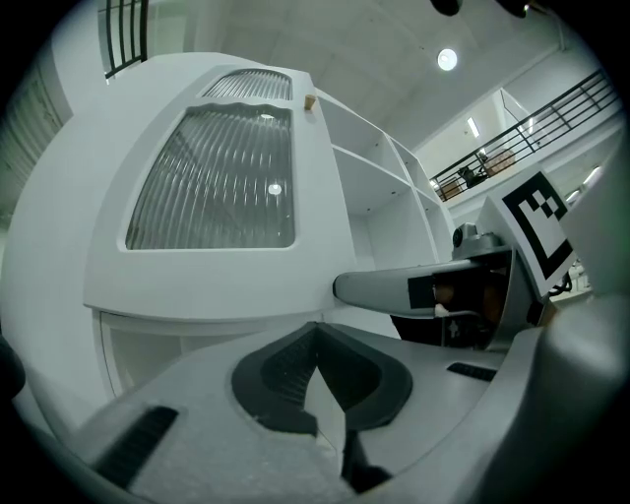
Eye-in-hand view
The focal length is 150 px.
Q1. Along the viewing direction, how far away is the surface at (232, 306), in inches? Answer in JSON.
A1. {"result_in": 4.5}

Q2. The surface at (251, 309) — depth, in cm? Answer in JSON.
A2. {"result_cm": 11.9}

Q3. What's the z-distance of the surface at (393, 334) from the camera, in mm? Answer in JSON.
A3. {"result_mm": 521}

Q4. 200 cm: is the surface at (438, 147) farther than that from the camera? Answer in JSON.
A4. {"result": true}

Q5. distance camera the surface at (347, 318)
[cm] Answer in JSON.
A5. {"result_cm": 44.5}

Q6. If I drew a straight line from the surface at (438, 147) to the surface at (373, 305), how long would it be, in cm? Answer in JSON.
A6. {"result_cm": 544.5}

